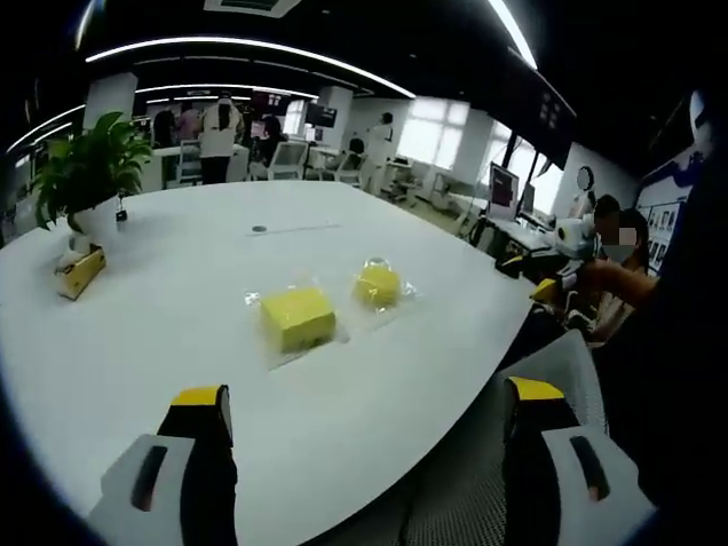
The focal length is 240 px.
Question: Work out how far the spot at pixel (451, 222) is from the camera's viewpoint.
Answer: approx. 169.5 inches

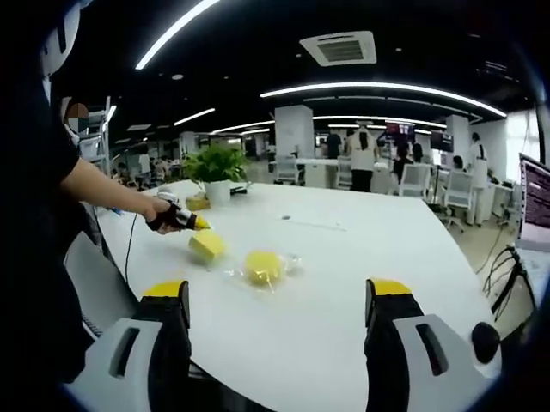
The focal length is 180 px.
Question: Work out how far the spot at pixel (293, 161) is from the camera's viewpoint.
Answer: approx. 137.8 inches

